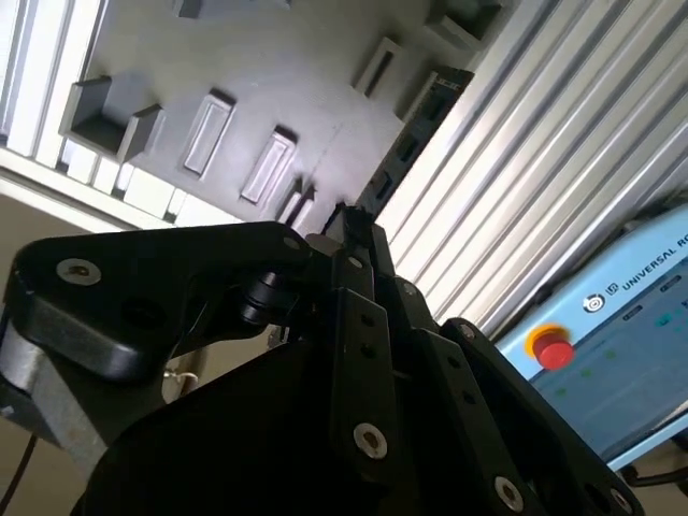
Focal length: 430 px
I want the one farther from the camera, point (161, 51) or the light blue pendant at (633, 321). The light blue pendant at (633, 321)
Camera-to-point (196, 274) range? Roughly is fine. 84 mm
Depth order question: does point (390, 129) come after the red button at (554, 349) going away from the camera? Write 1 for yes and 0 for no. 0
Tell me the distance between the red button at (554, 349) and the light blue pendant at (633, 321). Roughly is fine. 83 mm
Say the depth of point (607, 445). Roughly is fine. 425 mm
